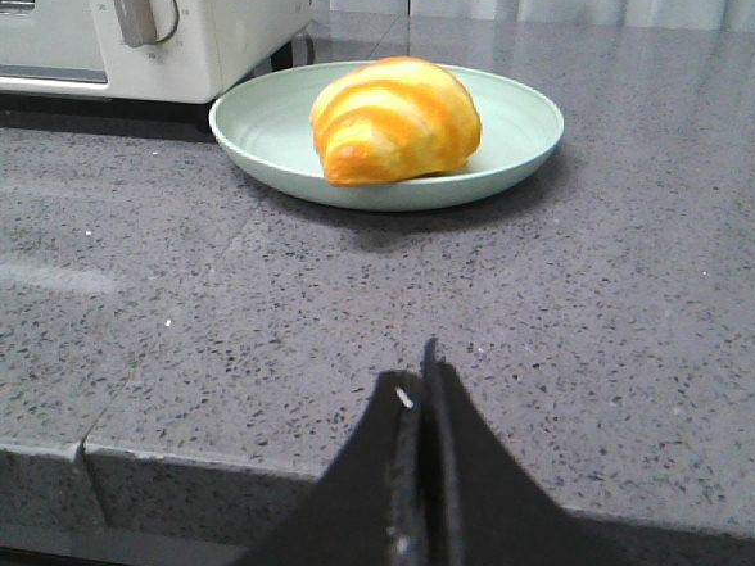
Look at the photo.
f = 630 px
(1) Should a rope on the plate located at (258, 121) be pulled rightwards to centre it in the frame?
Solution: yes
(2) With pixel columns counted from the left edge, is the plate located at (258, 121)'s column minus the centre column positive or negative?
Solution: negative
